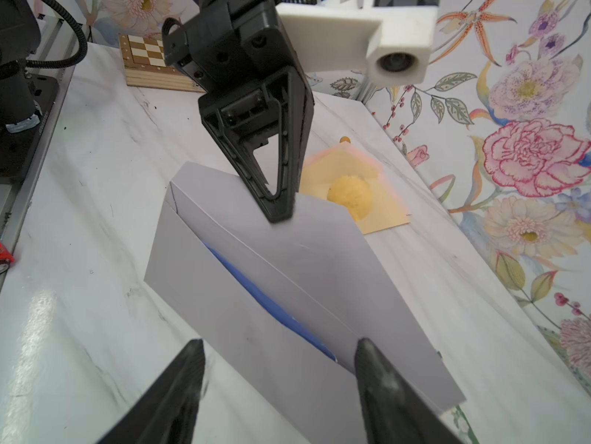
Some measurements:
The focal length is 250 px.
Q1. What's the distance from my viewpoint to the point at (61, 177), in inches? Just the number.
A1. 10.9

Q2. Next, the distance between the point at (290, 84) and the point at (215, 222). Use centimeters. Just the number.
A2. 9.1

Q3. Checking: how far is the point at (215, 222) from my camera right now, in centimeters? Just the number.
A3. 16.1

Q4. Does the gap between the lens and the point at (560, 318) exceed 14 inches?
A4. yes

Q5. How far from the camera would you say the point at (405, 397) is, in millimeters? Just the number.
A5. 69

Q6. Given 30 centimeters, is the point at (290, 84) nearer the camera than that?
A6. yes

